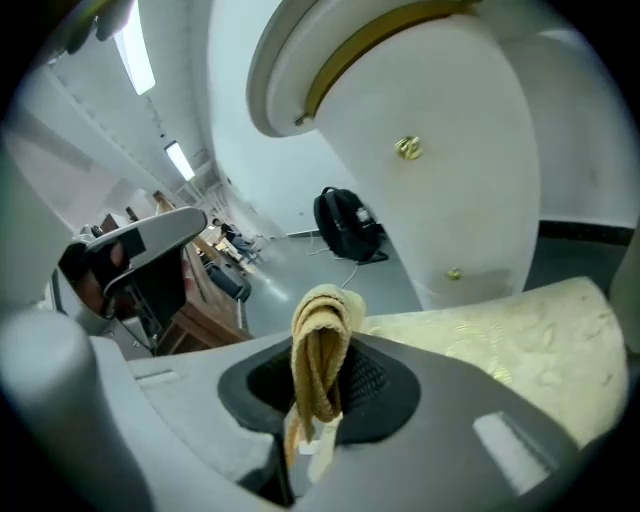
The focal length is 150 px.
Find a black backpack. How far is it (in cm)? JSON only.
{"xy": [347, 226], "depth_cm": 87.2}
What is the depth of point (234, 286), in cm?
192.8
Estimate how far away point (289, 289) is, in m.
1.44
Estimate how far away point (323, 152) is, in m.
0.85
